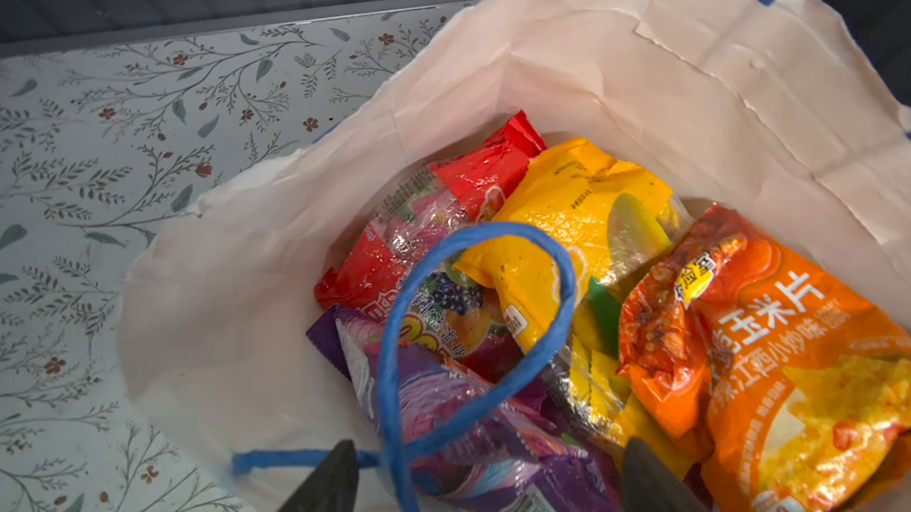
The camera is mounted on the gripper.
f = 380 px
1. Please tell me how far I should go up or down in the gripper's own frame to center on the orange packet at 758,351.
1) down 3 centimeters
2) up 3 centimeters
1) down 3 centimeters
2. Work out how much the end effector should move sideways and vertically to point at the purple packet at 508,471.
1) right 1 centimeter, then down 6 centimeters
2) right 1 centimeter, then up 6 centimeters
1) right 1 centimeter, then down 6 centimeters
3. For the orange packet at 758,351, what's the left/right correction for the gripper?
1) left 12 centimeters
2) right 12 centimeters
2) right 12 centimeters
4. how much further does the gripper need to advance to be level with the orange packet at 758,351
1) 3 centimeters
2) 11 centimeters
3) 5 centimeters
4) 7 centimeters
4) 7 centimeters
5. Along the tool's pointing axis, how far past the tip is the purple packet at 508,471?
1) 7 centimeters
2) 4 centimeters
2) 4 centimeters
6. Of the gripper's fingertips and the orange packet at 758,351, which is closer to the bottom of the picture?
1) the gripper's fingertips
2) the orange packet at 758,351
1) the gripper's fingertips
